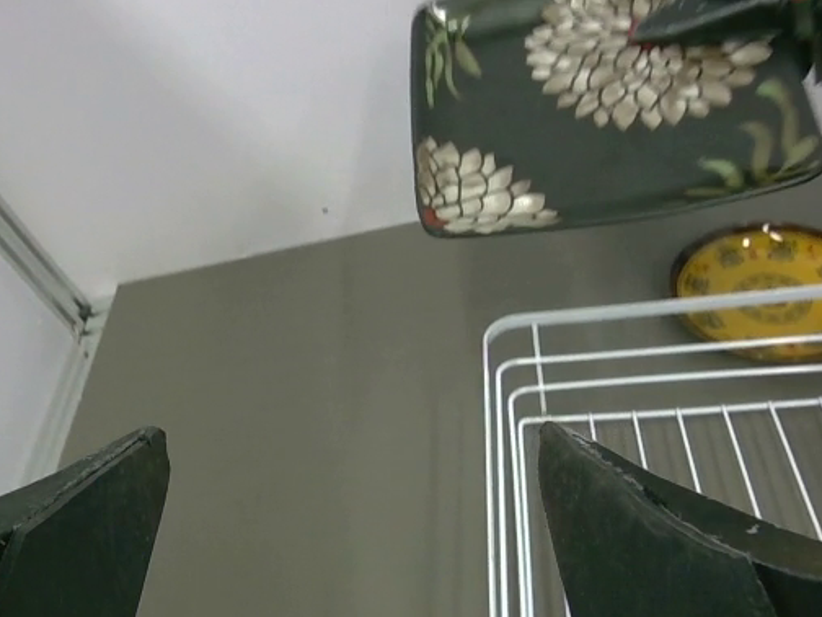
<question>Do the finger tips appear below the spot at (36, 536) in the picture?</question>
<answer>no</answer>
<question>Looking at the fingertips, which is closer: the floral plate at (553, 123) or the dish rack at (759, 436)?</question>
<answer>floral plate</answer>
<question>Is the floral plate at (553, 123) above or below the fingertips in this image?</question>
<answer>above</answer>
